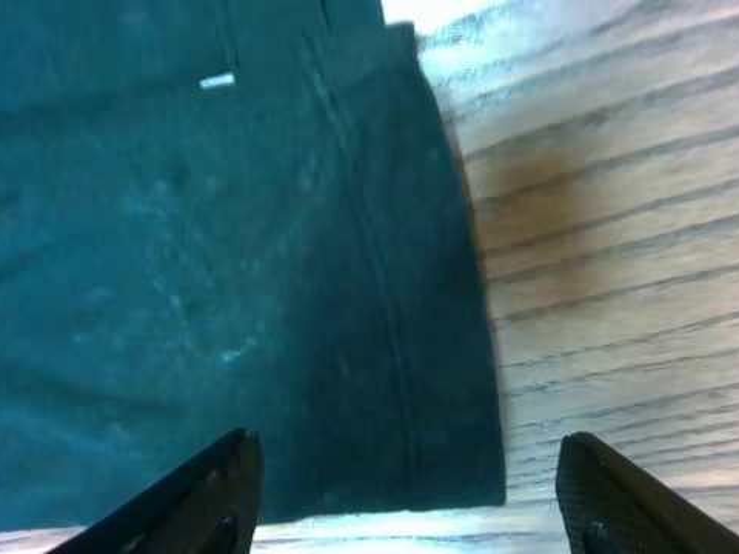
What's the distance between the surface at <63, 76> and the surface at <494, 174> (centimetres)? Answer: 10.4 cm
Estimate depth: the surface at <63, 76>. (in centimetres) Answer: 12.3 cm
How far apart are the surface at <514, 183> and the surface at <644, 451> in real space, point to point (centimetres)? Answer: 7.7 cm
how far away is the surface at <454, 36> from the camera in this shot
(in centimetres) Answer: 10.6 cm
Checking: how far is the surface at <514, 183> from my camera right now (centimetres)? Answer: 11.2 cm
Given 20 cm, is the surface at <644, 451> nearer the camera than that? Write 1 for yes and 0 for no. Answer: 1
